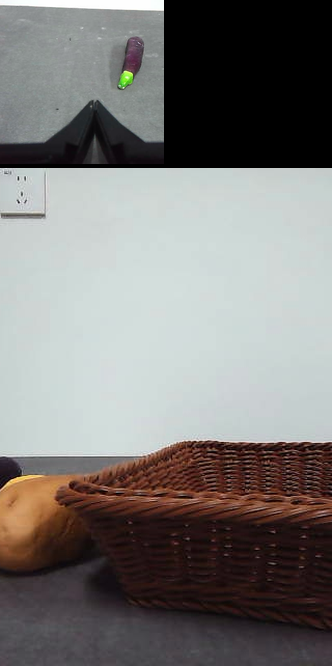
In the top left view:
### Estimate the distance from the camera to the eggplant at 132,61. In centimeters, please. Reply in plain English.
Close to 34.8 centimetres.

### Before grasping the eggplant at 132,61, should you move the gripper right? Reply YES or NO.
YES

